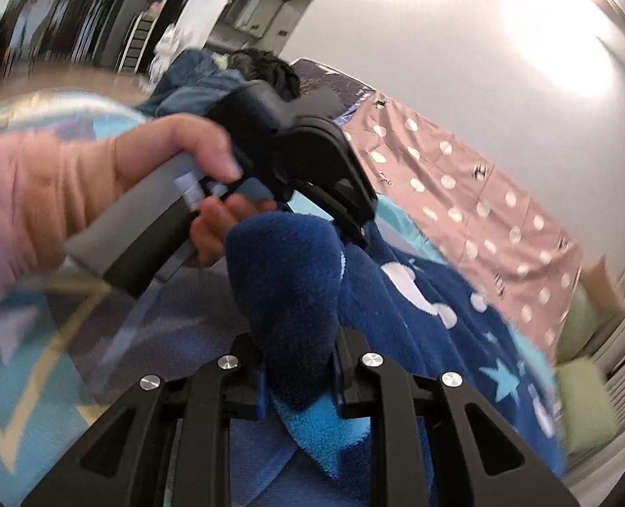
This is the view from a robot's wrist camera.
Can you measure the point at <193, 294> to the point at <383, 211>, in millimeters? 639 millimetres.
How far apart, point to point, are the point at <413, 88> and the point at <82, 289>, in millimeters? 1516 millimetres.
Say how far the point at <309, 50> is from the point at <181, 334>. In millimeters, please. 1818 millimetres.
